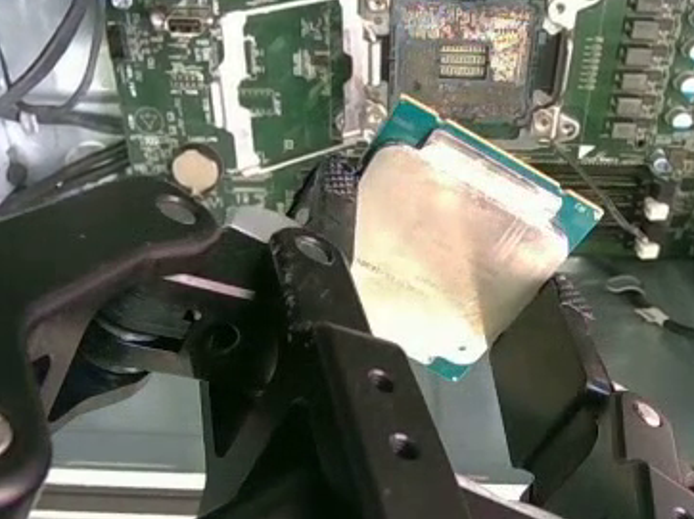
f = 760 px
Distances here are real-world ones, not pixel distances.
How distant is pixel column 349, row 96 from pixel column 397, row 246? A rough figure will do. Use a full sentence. The segment joining pixel column 397, row 246 and pixel column 349, row 96 has a length of 0.18 meters.
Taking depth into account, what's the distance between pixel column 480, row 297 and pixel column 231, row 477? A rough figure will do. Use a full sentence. Going straight from pixel column 480, row 297 to pixel column 231, row 477 covers 0.06 meters.
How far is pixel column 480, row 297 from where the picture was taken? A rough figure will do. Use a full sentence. Pixel column 480, row 297 is at a depth of 0.15 meters.
